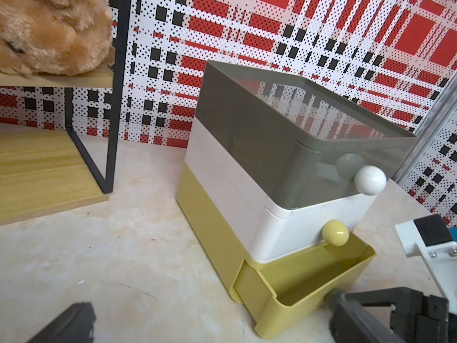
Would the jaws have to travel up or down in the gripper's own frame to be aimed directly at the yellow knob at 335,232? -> down
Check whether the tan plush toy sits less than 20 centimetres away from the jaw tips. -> no
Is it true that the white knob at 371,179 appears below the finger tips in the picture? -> no
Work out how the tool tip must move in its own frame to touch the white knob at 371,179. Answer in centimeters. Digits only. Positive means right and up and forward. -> (15.6, -3.7, 16.1)
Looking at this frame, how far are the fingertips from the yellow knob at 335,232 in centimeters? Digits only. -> 24.2
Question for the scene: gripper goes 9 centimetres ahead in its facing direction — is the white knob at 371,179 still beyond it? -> yes
